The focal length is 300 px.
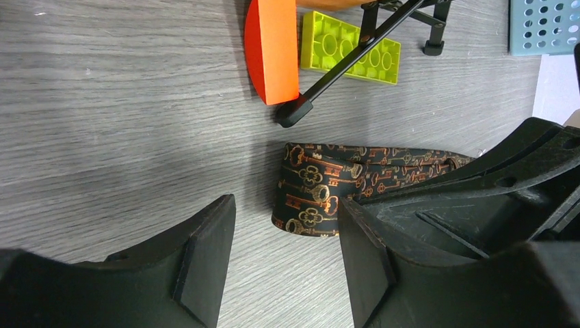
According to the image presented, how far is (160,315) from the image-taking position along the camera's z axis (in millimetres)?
64

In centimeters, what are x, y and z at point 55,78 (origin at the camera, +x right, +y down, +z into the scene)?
(-8.8, -3.2, 11.0)

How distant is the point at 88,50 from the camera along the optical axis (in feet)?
0.377

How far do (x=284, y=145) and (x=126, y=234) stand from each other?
0.099 meters

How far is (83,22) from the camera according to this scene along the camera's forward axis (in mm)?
112

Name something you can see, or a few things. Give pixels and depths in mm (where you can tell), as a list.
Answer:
- green plate [349, 48]
- orange block [273, 48]: 151 mm

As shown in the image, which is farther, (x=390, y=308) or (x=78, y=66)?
(x=78, y=66)

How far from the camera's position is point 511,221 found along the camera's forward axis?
0.526ft

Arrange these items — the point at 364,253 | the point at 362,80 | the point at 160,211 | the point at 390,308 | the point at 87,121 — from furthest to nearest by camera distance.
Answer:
1. the point at 362,80
2. the point at 160,211
3. the point at 87,121
4. the point at 364,253
5. the point at 390,308

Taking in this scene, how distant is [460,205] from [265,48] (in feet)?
0.445

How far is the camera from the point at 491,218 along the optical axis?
164mm

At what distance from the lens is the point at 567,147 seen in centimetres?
14.5

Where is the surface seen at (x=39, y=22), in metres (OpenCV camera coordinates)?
(-0.090, -0.051, 0.105)

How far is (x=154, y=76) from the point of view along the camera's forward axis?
0.433 feet

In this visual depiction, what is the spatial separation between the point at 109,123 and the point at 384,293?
122mm

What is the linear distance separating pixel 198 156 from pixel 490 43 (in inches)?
16.73

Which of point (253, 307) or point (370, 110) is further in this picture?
point (370, 110)

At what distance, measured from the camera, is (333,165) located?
16.6 centimetres
